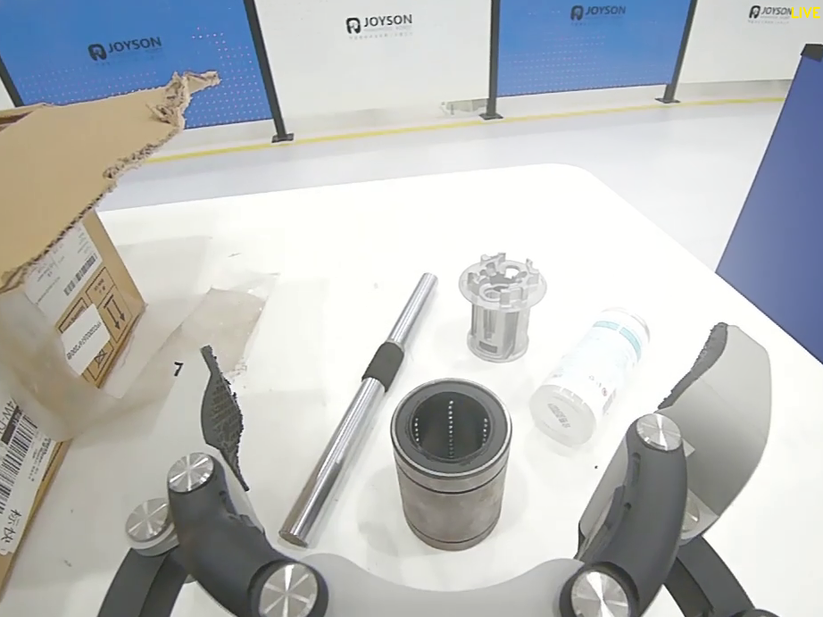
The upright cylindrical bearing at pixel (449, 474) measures 4.5 cm across.
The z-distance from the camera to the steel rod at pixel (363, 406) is 25.7 cm.
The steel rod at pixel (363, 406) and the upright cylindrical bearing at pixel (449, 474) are 11.0 cm apart.
